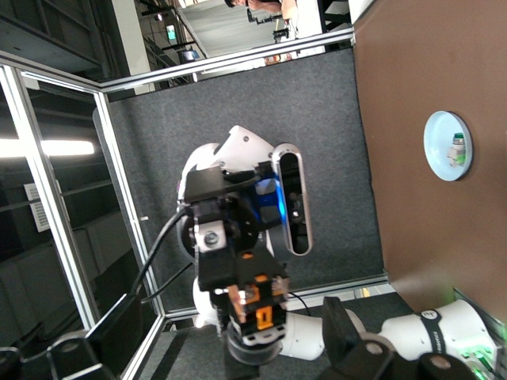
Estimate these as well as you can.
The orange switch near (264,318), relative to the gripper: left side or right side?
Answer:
Right.
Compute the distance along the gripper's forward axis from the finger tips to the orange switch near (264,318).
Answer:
1.2 centimeters.
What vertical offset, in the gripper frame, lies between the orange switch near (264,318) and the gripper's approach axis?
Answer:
Down by 1.6 centimeters.
